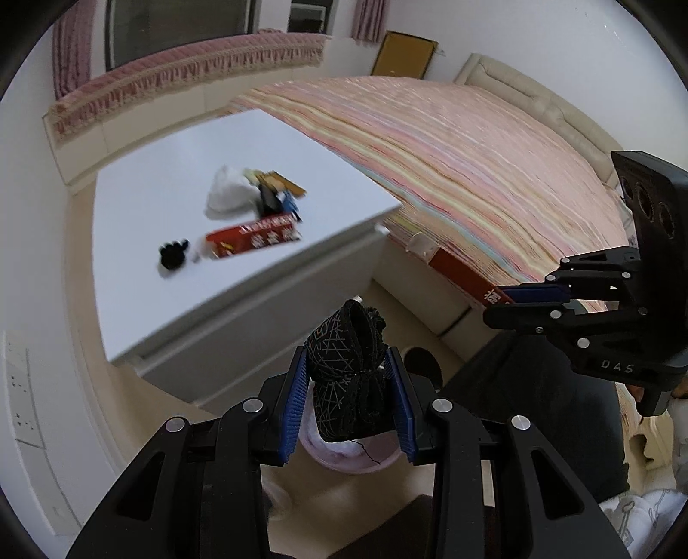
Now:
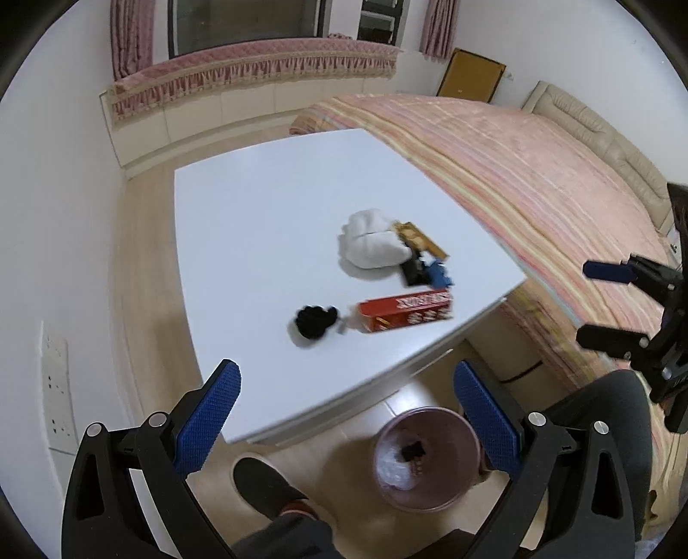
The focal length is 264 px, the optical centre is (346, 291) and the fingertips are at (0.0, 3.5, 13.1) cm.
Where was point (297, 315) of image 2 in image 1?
[160, 252]
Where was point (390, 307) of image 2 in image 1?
[232, 233]
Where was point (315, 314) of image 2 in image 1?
[173, 248]
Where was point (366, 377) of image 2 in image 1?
[208, 296]
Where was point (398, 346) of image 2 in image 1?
[242, 268]
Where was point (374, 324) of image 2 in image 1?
[220, 250]
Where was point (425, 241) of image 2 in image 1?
[284, 183]
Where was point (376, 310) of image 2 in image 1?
[220, 237]
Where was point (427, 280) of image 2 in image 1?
[278, 212]
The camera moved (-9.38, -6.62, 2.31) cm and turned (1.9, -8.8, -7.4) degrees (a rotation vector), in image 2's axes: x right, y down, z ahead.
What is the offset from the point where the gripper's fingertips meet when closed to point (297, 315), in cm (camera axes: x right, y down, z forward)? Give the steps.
In image 1: (160, 252)
Lens distortion: too large to triangulate
Depth by eye ≈ 19.3 cm
Right of the camera = (x - centre x) × depth / focal length = (297 - 346) × 19.3 / 264 = -3.6 cm
Down from the camera = (y - centre y) × depth / focal length = (315 - 291) × 19.3 / 264 = 1.8 cm
From the fingertips = (right, down, depth) - fingertips = (-3.6, 1.8, 19.3) - (0.0, 3.5, 13.1) = (-3.6, -1.7, 6.2) cm
If I closed now, would that point be between the fingertips? no
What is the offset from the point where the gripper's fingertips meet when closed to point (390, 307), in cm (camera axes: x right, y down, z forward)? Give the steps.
In image 1: (232, 233)
Lens distortion: too large to triangulate
Depth by eye ≈ 20.4 cm
Right of the camera = (x - centre x) × depth / focal length = (390 - 346) × 20.4 / 264 = 3.4 cm
Down from the camera = (y - centre y) × depth / focal length = (307 - 291) × 20.4 / 264 = 1.2 cm
From the fingertips = (right, down, depth) - fingertips = (3.4, 1.2, 20.4) - (0.0, 3.5, 13.1) = (3.4, -2.3, 7.3) cm
If I closed now, would that point be between the fingertips? no
